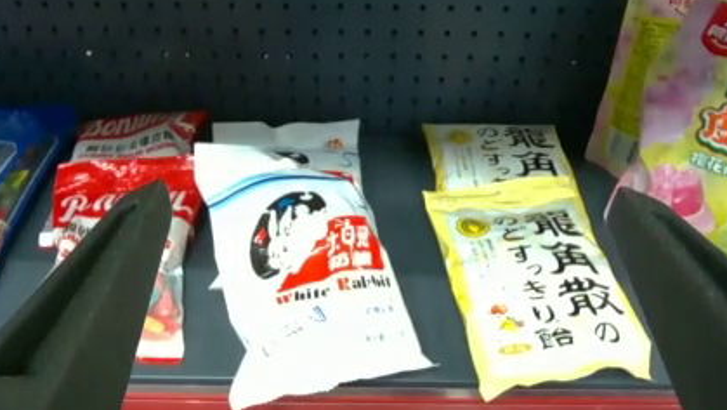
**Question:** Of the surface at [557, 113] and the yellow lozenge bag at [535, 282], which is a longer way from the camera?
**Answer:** surface at [557, 113]

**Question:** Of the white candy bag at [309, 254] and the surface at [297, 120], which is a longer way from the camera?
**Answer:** surface at [297, 120]

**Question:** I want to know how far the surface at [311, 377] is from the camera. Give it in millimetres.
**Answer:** 315

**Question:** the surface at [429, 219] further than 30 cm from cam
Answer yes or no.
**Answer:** yes

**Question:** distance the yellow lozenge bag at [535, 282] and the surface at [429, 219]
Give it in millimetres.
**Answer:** 95

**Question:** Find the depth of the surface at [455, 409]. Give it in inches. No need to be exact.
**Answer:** 13

